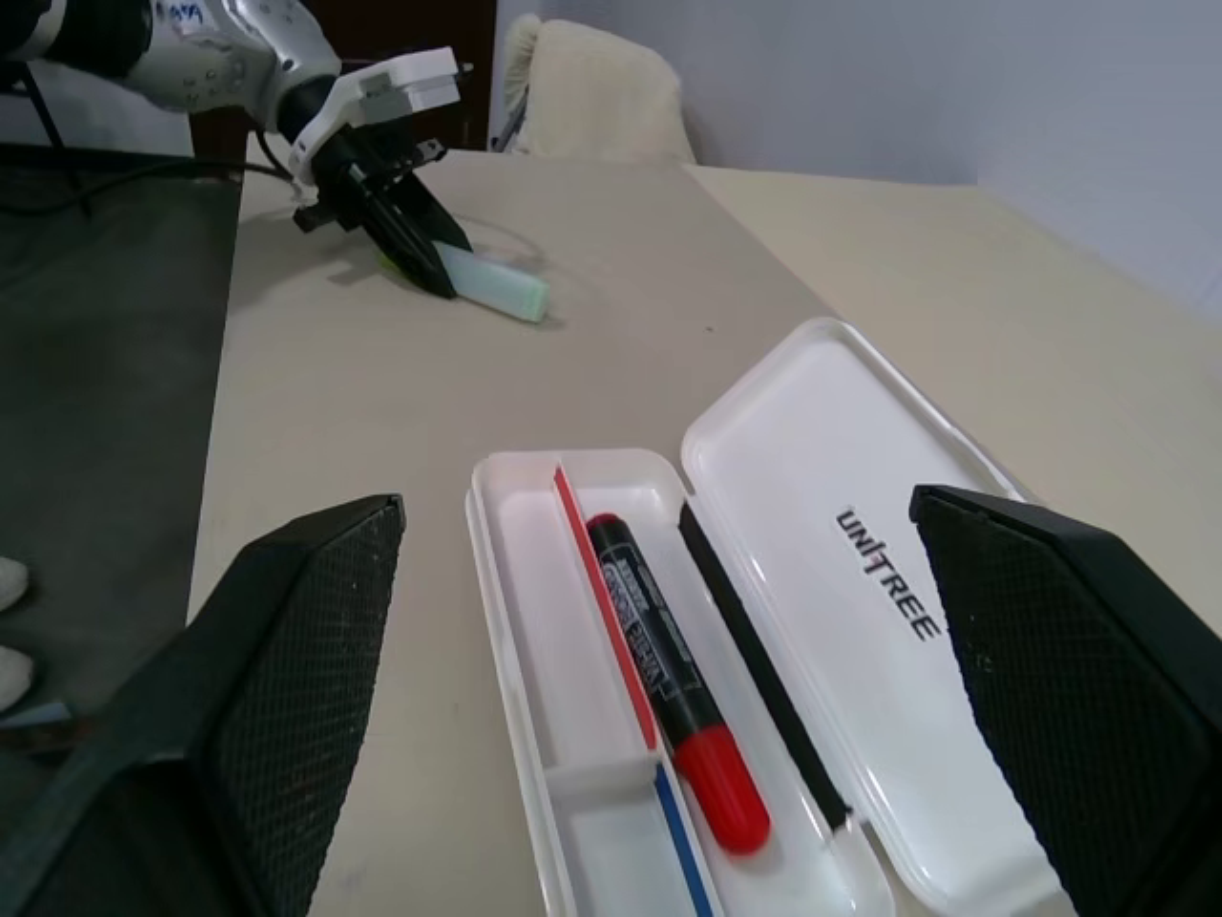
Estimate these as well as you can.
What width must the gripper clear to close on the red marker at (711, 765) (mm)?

Roughly 16 millimetres.

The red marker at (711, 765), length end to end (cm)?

Looks like 12.0 centimetres.

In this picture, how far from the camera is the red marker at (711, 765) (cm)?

Around 21.2 centimetres.

